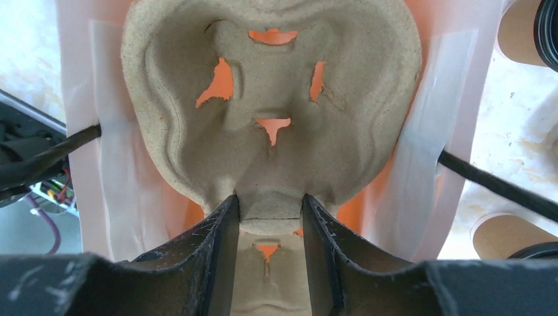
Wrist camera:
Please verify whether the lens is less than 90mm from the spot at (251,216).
No
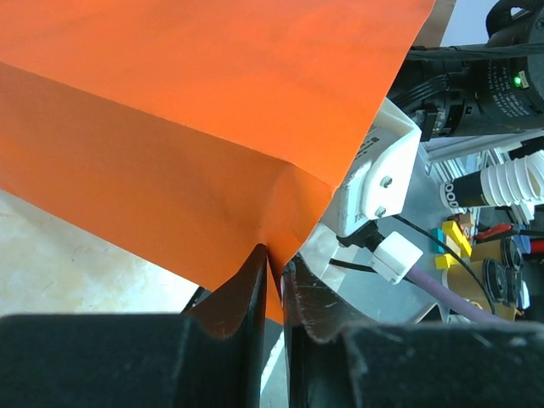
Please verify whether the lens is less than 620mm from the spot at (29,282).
Yes
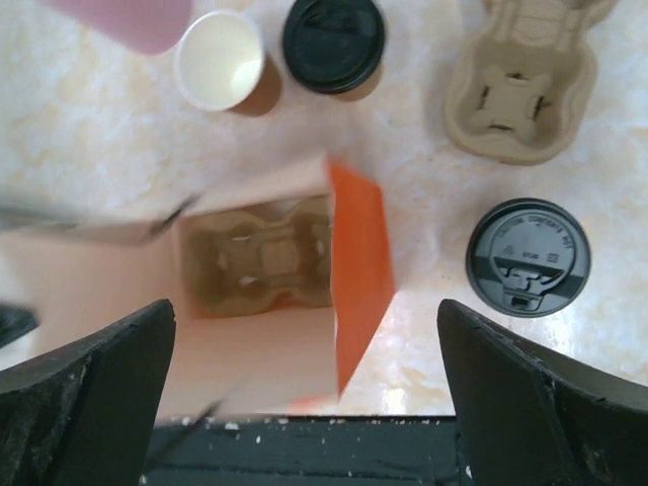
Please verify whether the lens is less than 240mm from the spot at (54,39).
No
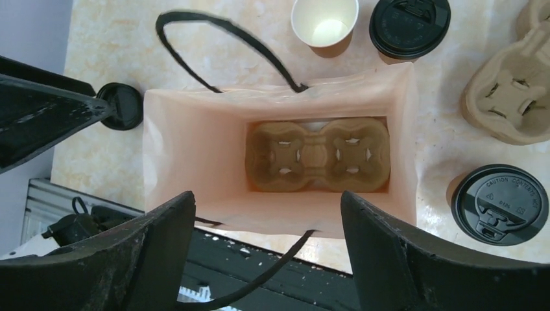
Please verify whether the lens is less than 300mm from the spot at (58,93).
Yes
